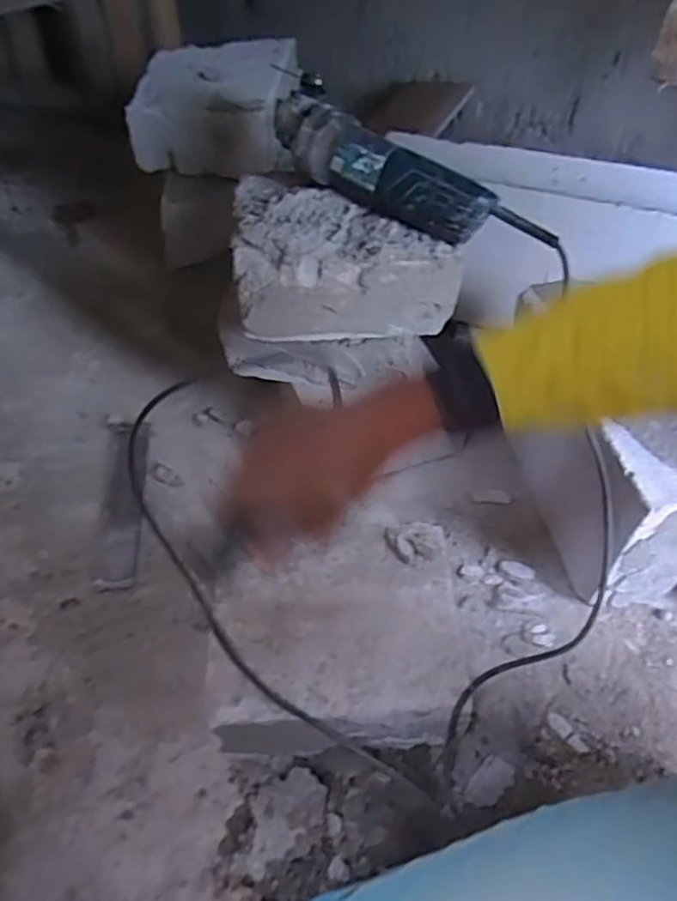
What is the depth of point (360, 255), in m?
0.71
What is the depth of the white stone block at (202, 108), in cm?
102.6
